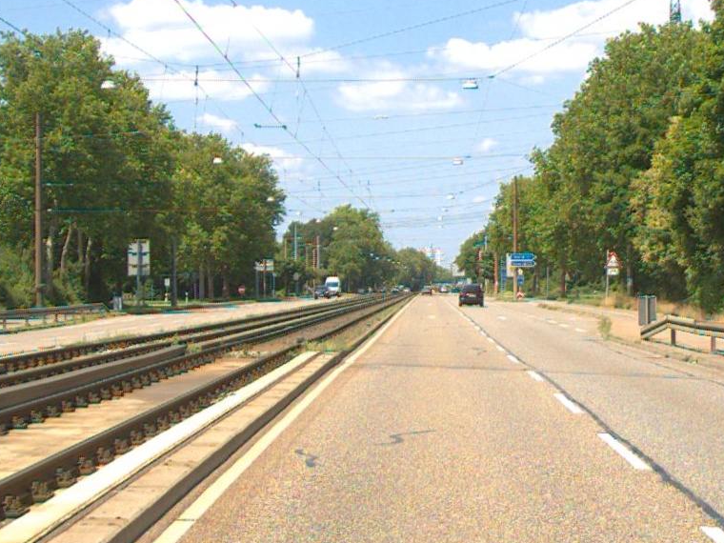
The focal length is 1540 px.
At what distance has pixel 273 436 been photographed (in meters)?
14.6

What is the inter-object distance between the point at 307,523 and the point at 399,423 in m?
6.42

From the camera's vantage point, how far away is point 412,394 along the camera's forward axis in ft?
65.6

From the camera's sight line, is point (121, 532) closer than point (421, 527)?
Yes

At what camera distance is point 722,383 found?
22.5m

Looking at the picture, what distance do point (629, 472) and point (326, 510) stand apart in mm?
2950

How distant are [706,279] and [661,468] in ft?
143

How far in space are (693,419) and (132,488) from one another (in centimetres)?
825

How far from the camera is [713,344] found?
33331mm

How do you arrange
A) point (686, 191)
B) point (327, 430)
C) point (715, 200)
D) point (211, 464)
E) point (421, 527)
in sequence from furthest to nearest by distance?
point (686, 191) → point (715, 200) → point (327, 430) → point (211, 464) → point (421, 527)

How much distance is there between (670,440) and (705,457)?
1.40 metres

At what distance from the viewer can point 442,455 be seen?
1298 centimetres

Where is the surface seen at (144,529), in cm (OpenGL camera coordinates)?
(-127, -144, -912)

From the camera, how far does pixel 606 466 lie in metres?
12.4

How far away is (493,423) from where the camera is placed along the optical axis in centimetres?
1599

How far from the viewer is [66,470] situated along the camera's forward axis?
37.3 ft

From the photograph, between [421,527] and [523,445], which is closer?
[421,527]

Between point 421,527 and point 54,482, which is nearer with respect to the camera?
point 421,527

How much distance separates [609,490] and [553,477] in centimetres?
84

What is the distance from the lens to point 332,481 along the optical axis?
36.8 ft

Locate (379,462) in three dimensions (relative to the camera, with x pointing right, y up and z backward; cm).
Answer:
(15, -149, -1257)

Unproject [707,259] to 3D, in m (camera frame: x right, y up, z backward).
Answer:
(12.83, 0.44, -56.57)

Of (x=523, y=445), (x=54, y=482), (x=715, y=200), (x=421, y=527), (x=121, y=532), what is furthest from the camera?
(x=715, y=200)
